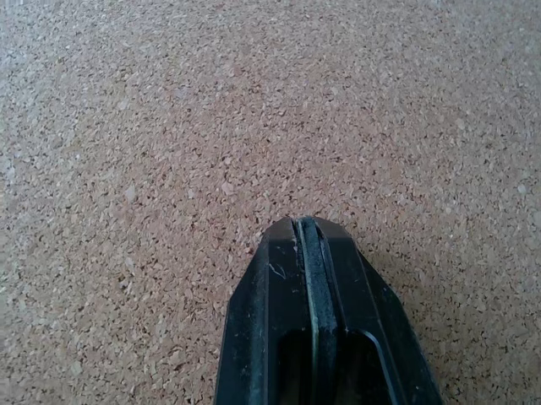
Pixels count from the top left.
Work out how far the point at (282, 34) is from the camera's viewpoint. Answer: around 5.6 in
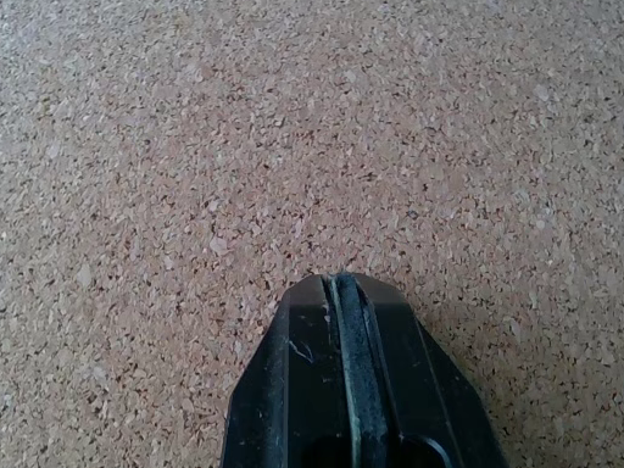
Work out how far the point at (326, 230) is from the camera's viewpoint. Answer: around 4.5 in
